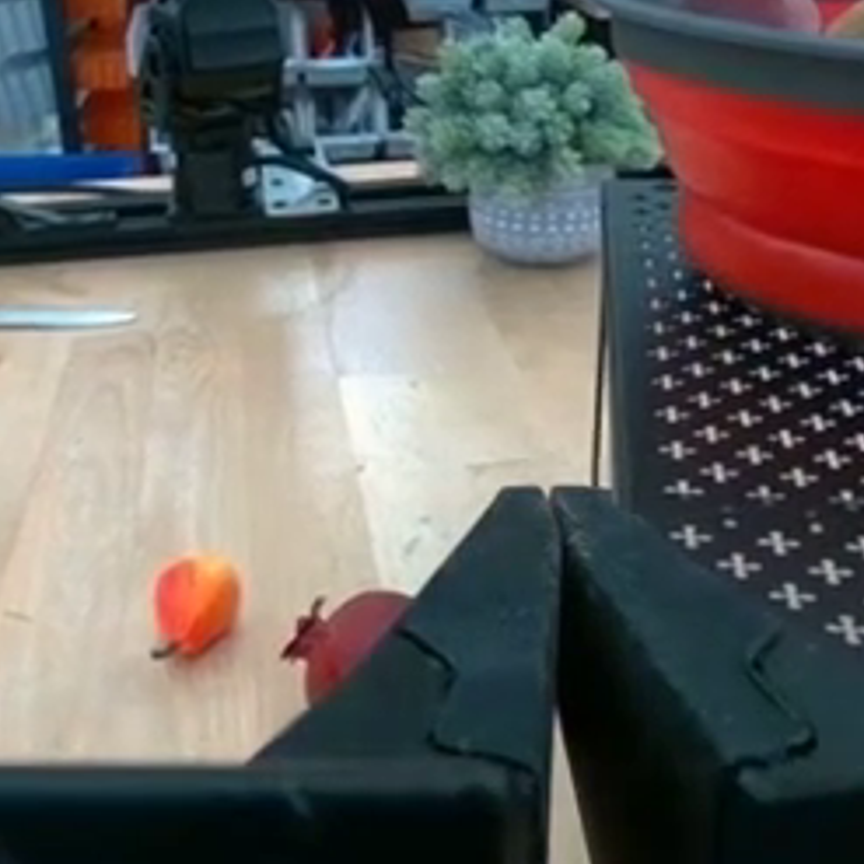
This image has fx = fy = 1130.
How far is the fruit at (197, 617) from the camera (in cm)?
38.0
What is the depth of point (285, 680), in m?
0.376
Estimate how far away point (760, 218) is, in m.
0.267
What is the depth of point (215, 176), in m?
0.755
